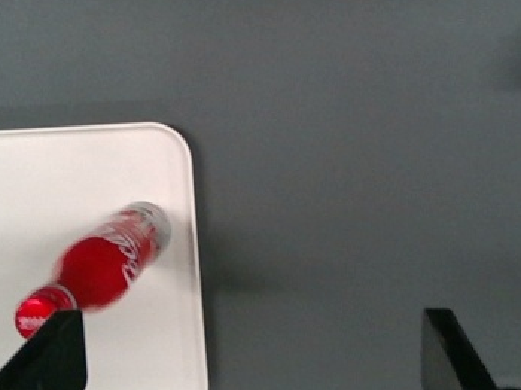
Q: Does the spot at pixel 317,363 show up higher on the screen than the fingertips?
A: no
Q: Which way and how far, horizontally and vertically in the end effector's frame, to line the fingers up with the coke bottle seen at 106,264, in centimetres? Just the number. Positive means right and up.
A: (-11, -7)
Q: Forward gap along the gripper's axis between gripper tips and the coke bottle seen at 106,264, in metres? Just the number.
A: 0.21
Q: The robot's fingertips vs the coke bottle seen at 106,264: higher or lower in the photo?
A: lower
